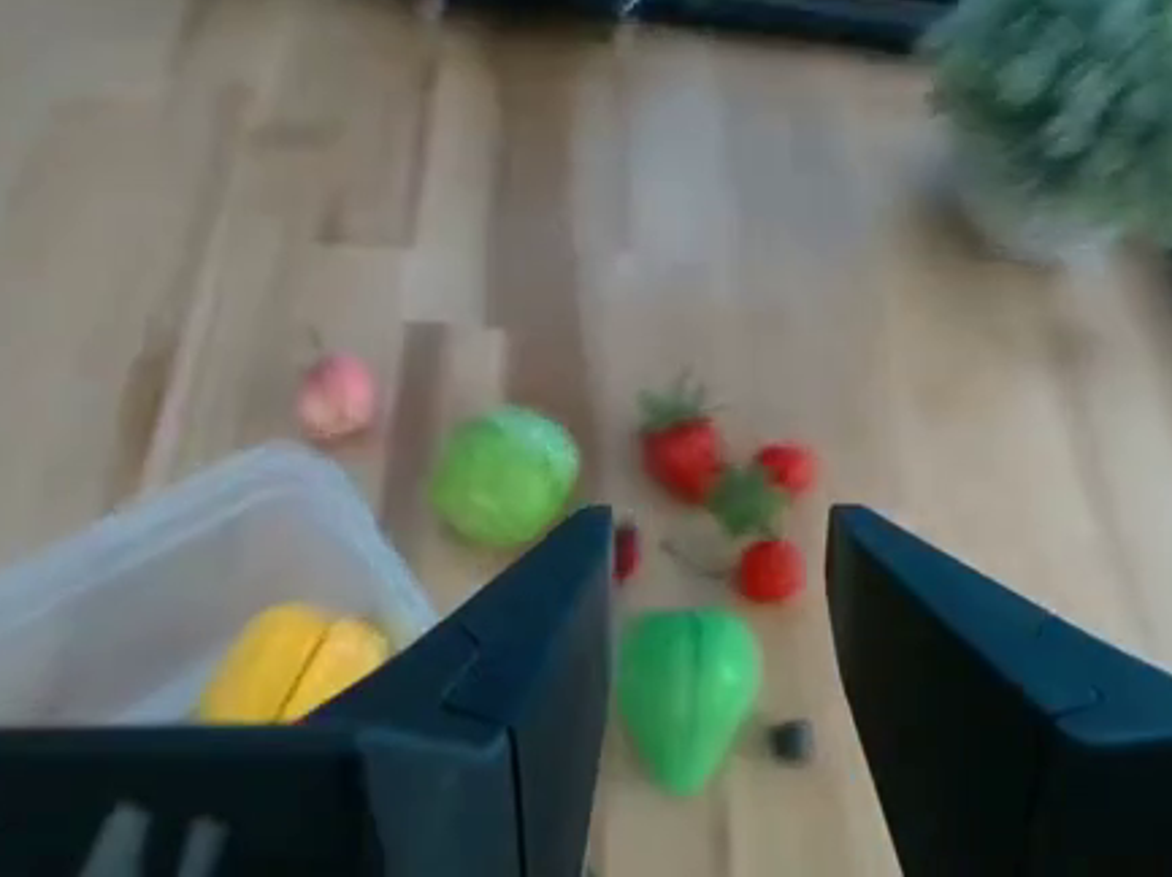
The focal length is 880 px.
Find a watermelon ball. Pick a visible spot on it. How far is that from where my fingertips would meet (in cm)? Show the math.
Where the fingertips would meet: pixel (732, 545), depth ≈ 10.9 cm
Watermelon ball: pixel (510, 456), depth ≈ 32.2 cm
Ahead = object depth - fingertip depth = 32.2 - 10.9 = 21.3 cm
Right of the fingertips ≈ -6.0 cm
Down from the fingertips ≈ 0.4 cm
Distance = √(ahead² + right² + down²) = √(21.3² + (-6.0)² + 0.4²) = 22.1 cm
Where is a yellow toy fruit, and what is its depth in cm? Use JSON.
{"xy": [304, 650], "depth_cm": 26.6}
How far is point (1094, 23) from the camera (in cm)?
38.2
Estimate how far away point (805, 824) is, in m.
0.31
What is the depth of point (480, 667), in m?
0.07
